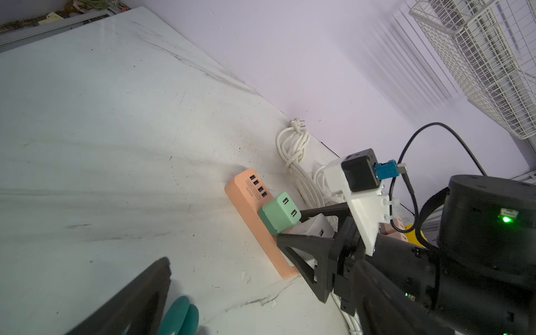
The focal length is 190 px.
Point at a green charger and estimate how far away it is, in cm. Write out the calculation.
Pixel: (280, 214)
Edges: (264, 225), (295, 204)
Apparent size = √((295 − 264)² + (225 − 204)²) = 37 px
Physical size ≈ 5.0 cm
Distance = focal length × physical size ÷ apparent size = 190 × 5.0 ÷ 37 = 25.7 cm
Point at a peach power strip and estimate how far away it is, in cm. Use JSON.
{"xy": [248, 193], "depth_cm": 28.0}
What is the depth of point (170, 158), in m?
0.267
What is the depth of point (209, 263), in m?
0.227
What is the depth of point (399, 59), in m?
0.425
